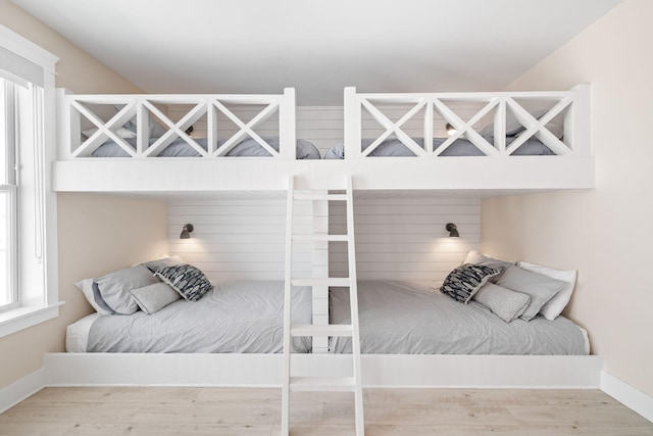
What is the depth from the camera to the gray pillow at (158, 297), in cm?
288.1
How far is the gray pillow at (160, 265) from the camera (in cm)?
360.7
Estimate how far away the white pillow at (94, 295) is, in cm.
280.7
